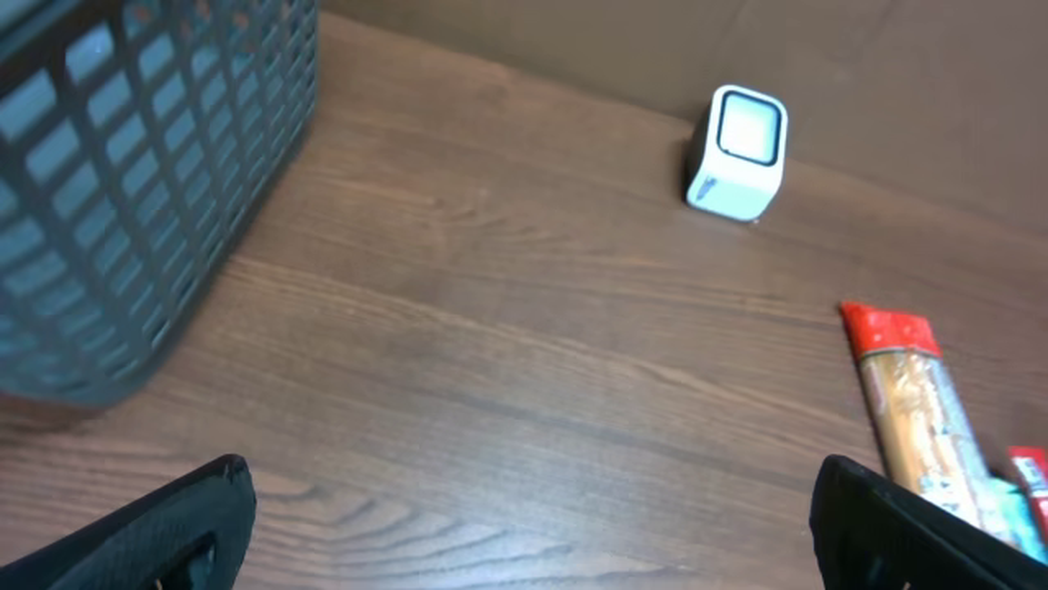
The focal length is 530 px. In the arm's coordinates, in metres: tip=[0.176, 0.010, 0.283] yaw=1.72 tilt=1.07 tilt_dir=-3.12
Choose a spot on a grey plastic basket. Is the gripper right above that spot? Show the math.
Grey plastic basket: pixel (158, 89)
Where the gripper would land: below the image
Gap right in the image ≈ -0.164 m
Gap up in the image ≈ 0.204 m
Image right, in the arm's axes = (cos(yaw), sin(yaw)) = (cos(1.72), sin(1.72)) = (-0.149, 0.989)
Image up, in the arm's axes = (-sin(yaw), cos(yaw)) = (-0.989, -0.149)
Move = gap right × image right + gap up × image up = -0.164 × (-0.149, 0.989) + 0.204 × (-0.989, -0.149) = (-0.177, -0.193) m
Goal = tip + move = (0.176, 0.010) + (-0.177, -0.193) = (-0.001, -0.183) m
Length of the move = √((-0.177)² + (-0.193)²) = 0.262 m
Lined up (within 0.02 m)? 0.262 ≥ 0.02, so no
